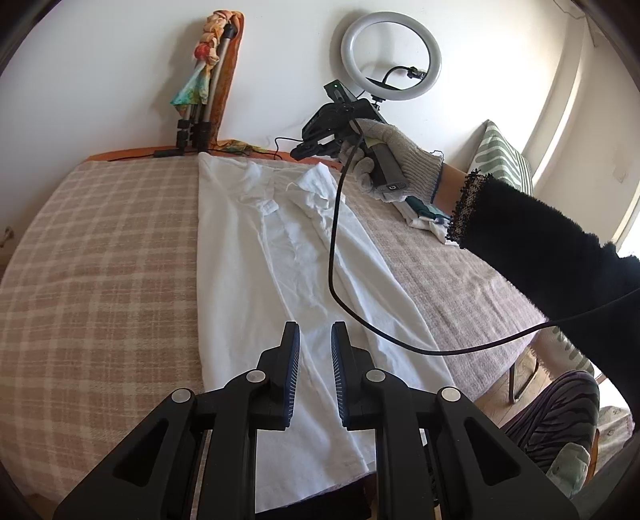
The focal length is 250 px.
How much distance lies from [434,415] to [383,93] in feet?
2.091

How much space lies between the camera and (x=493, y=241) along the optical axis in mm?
212

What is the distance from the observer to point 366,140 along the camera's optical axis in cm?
29.2

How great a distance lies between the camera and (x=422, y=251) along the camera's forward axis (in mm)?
416

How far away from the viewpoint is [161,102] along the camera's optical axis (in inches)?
14.61

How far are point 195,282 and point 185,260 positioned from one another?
3.4cm

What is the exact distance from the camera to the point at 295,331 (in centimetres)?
10.5

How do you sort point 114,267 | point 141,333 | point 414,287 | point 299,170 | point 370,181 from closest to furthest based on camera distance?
point 141,333, point 114,267, point 370,181, point 414,287, point 299,170

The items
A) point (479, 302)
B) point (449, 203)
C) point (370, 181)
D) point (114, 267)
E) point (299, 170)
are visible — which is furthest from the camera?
point (299, 170)

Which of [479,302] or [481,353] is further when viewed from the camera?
[479,302]

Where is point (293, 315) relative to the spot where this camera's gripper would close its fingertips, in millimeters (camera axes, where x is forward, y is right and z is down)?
(97, -21, 12)

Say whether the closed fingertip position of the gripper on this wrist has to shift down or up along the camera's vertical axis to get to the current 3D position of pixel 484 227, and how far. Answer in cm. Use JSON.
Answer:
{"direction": "up", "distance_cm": 7.6}

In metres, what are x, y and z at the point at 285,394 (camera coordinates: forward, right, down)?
(0.070, -0.010, 0.041)

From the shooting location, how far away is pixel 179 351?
0.170 metres

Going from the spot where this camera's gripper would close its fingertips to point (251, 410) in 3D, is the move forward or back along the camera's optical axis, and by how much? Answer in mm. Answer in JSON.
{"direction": "back", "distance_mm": 68}

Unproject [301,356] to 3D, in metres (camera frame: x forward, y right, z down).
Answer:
(0.193, -0.012, 0.075)

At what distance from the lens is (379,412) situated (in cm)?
6.2

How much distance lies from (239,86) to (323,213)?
375mm

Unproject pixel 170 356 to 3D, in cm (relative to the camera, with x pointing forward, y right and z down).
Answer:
(16.4, -11.8, 7.4)

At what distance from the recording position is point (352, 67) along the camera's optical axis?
433 mm

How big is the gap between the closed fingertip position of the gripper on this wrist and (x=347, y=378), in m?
0.056

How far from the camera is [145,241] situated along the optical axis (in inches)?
9.39

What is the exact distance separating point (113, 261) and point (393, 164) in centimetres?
34.8

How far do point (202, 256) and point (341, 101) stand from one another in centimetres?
28.4

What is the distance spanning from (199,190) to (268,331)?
0.838 feet

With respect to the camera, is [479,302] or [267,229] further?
[479,302]
